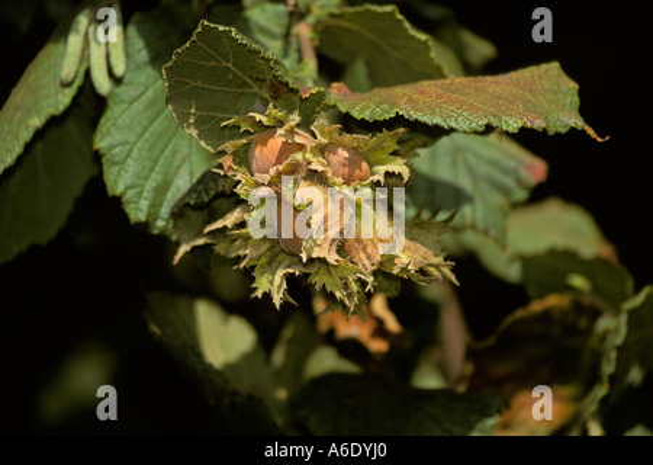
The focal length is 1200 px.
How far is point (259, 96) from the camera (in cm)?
34.7
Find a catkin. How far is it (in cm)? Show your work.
Location: (99, 64)
Edge pixels: (92, 28), (105, 96)
Span in the image = sqrt((105 - 92)^2 + (96 - 28)^2) = 69 px
Actual span ≈ 2.1 cm
Distance from the camera = focal length * actual span / span in the image = 1200 * 2.1 / 69 = 36.5 cm
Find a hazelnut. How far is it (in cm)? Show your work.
Location: (270, 151)
Edge pixels: (250, 160), (302, 144)
Span in the image = sqrt((302 - 250)^2 + (160 - 144)^2) = 54 px
Actual span ≈ 1.5 cm
Distance from the camera = focal length * actual span / span in the image = 1200 * 1.5 / 54 = 33.3 cm
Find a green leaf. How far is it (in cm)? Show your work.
Location: (476, 100)
Edge pixels: (328, 100), (578, 100)
Span in the image = 578 - 328 = 250 px
Actual span ≈ 7.0 cm
Distance from the camera = focal length * actual span / span in the image = 1200 * 7.0 / 250 = 33.6 cm
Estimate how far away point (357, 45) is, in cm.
41.6
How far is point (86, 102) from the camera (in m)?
0.403
